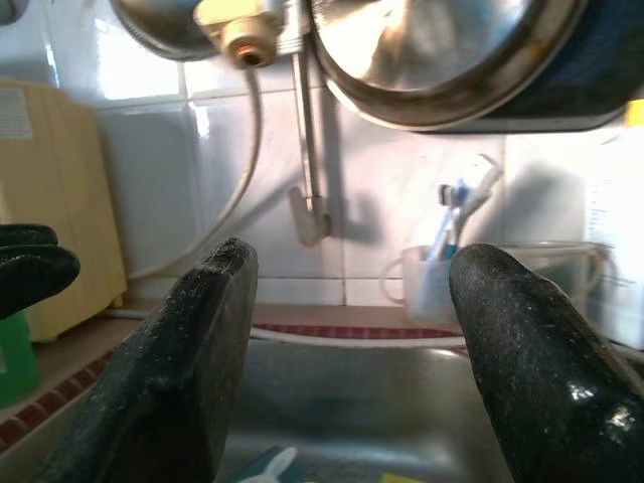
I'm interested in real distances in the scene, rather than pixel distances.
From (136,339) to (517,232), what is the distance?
48.8cm

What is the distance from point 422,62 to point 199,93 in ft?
0.94

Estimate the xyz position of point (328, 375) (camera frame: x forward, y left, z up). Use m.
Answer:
(0.461, -0.008, -0.160)

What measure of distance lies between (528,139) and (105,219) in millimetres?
532

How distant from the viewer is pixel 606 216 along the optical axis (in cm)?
38.9

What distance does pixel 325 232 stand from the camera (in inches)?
19.17

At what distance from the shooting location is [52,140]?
448mm

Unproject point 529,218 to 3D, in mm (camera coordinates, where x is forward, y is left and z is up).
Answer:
(468, -244, 20)

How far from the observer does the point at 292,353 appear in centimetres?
46.5

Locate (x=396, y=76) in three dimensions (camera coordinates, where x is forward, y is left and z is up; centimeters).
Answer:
(39.9, -7.5, 15.8)

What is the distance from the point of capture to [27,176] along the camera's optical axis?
41.4cm

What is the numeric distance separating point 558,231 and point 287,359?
349mm

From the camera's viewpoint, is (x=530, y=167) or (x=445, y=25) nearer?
(x=445, y=25)

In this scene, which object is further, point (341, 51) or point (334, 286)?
point (334, 286)

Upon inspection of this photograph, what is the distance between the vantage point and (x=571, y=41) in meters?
0.37

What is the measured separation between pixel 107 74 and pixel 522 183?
0.55 m

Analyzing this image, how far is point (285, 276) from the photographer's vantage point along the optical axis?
545mm

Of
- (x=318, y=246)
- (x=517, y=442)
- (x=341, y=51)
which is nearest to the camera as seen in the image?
(x=517, y=442)

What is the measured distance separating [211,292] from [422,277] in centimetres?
39.9

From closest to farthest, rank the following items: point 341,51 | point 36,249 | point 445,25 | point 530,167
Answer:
point 36,249
point 445,25
point 341,51
point 530,167

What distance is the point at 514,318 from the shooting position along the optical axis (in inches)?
2.80

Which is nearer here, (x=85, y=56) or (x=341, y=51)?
(x=341, y=51)

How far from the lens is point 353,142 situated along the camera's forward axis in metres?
0.49
